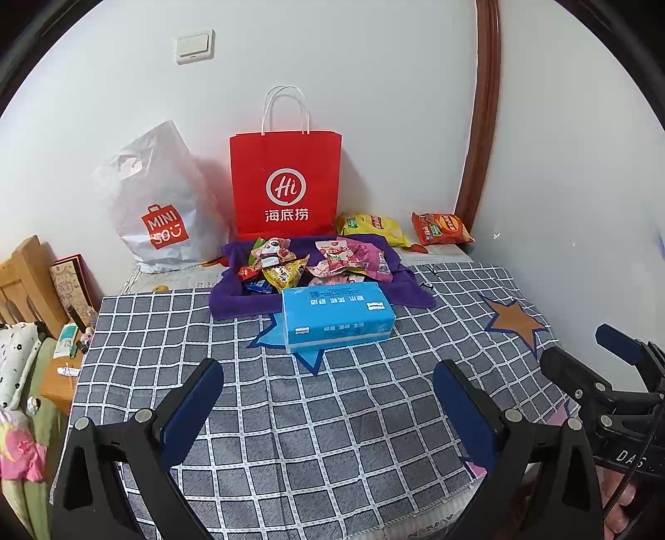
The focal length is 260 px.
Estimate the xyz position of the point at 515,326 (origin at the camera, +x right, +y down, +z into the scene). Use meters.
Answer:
(0.373, 0.075, 0.409)

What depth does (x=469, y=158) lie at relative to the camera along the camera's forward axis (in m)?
0.651

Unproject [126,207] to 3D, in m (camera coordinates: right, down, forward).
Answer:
(-0.411, -0.166, 0.383)

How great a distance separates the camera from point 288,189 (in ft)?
1.678

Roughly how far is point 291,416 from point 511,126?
0.867 meters

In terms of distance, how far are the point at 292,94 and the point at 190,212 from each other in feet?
1.165

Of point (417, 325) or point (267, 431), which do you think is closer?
point (267, 431)

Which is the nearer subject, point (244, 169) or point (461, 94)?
point (244, 169)

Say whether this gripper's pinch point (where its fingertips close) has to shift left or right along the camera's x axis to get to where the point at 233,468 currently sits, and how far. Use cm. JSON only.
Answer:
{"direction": "left", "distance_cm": 10.3}

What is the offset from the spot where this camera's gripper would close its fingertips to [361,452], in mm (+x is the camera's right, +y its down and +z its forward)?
(37, 151, 115)

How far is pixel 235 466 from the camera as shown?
216mm

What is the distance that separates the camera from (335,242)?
1.623 feet

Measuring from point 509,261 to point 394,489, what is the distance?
2.238 feet

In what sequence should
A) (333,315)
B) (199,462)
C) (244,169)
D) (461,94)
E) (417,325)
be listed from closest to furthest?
(199,462) < (333,315) < (417,325) < (244,169) < (461,94)

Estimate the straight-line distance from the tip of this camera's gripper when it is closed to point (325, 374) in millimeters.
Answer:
220

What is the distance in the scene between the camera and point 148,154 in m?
0.320

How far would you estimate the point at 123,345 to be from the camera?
0.322 metres

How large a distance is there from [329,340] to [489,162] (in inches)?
28.85

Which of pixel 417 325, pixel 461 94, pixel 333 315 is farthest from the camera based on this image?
pixel 461 94

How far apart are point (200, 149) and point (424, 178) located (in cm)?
62.4

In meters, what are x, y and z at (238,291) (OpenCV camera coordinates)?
(-0.150, 0.005, 0.411)

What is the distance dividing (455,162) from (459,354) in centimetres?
61.7

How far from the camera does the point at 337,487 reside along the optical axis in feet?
0.697

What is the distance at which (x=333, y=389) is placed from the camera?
1.032 ft

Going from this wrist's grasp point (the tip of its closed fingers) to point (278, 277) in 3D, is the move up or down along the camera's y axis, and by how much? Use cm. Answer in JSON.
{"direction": "up", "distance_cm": 5.4}

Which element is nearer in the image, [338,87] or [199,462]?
[199,462]

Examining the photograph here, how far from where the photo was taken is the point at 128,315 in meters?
0.370
